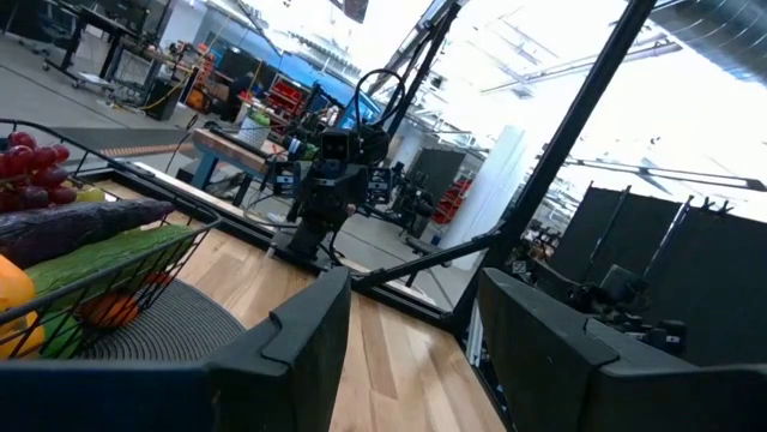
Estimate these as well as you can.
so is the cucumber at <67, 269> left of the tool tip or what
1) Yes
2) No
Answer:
1
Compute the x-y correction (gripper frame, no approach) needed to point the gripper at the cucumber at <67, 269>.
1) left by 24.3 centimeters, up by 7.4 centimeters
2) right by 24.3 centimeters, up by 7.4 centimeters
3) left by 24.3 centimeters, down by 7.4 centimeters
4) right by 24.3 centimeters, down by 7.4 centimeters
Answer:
3
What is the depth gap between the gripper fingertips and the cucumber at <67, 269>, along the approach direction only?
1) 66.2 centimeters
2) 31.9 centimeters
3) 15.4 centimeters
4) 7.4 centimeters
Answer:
3
